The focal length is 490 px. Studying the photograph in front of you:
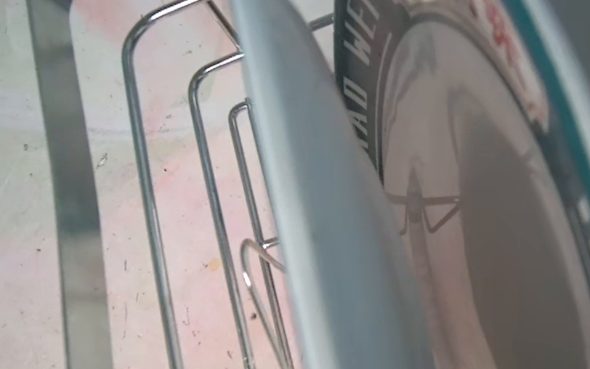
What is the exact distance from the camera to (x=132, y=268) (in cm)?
28.1

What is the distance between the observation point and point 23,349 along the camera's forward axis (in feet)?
0.958

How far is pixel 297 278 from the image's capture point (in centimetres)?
5.7

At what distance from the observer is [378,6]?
0.375 feet

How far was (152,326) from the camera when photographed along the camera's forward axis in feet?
0.879

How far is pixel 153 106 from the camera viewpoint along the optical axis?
301 mm

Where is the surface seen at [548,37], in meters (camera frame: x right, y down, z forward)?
(0.030, -0.016, 0.054)

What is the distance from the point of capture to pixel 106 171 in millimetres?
301

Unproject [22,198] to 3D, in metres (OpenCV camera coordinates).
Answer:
(-0.137, 0.010, 0.316)

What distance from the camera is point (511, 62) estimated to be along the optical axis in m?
0.065

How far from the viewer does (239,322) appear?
250 mm
